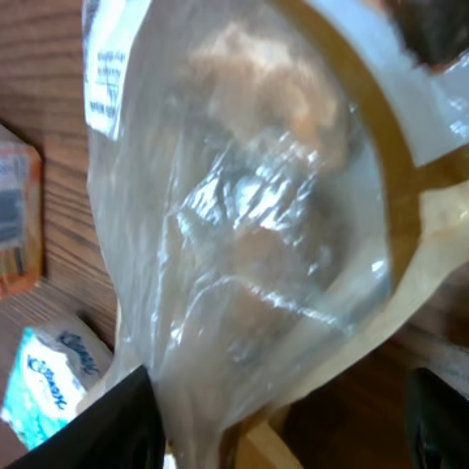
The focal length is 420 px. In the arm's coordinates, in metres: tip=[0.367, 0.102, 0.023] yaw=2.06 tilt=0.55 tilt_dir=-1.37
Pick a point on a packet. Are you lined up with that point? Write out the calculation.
Packet: at (63, 357)
Spot straight below the gripper: (352, 328)
Offset right in the image ≈ -0.120 m
Offset up in the image ≈ -0.039 m
Image right, in the arm's axes = (cos(yaw), sin(yaw)) = (cos(2.06), sin(2.06)) = (-0.470, 0.883)
Image up, in the arm's axes = (-sin(yaw), cos(yaw)) = (-0.883, -0.470)
Move = offset right × image right + offset up × image up = -0.120 × (-0.470, 0.883) + (-0.039) × (-0.883, -0.470) = (0.091, -0.088) m
Goal = tip + move = (0.367, 0.102) + (0.091, -0.088) = (0.458, 0.014) m
Distance to move = √(0.091² + (-0.088)²) = 0.127 m
Lined up (within 0.02 m)? 0.127 ≥ 0.02, so no
